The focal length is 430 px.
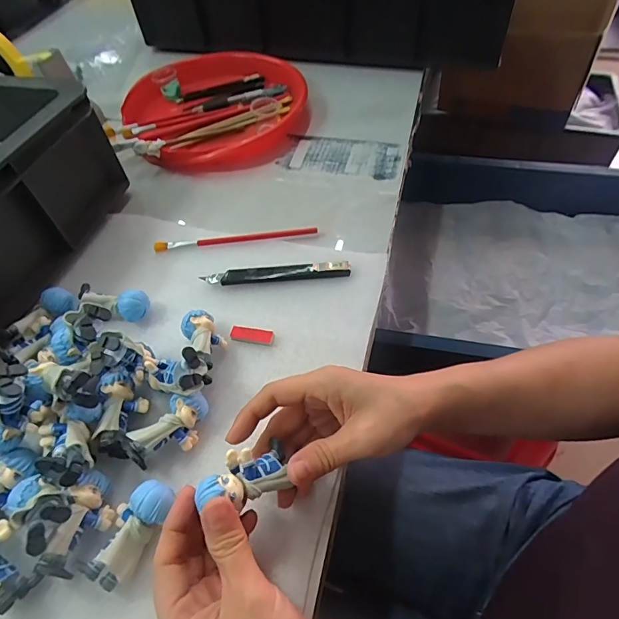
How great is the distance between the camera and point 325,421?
296mm

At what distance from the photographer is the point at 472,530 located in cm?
41.5

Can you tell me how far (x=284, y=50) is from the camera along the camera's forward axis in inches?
29.61

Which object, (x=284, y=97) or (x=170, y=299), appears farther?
(x=284, y=97)

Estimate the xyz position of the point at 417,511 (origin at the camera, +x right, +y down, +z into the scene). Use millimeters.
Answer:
(108, 202, 430)

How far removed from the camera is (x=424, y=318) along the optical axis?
2.148 feet

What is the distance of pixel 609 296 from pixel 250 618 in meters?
0.696

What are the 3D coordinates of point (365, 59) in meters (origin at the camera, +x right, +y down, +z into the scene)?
(0.091, -0.404, 0.694)

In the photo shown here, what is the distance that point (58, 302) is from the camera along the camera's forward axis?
15.19 inches

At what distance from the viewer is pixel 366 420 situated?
261 millimetres

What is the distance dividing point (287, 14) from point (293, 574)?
0.749m

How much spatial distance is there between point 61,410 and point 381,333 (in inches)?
14.21

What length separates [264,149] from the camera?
1.809 feet

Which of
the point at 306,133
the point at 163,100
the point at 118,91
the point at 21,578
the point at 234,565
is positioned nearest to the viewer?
the point at 234,565

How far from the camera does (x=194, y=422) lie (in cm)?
31.3

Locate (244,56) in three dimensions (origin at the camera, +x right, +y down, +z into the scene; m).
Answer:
(-0.098, -0.382, 0.650)

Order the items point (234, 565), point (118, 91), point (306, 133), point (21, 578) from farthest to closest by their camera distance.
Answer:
point (118, 91), point (306, 133), point (21, 578), point (234, 565)

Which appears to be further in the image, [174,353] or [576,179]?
[576,179]

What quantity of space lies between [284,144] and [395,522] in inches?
18.28

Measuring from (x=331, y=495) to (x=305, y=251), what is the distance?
9.15 inches

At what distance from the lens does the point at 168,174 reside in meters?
0.544

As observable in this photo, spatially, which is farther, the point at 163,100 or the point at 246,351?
the point at 163,100

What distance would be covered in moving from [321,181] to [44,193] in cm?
28.8
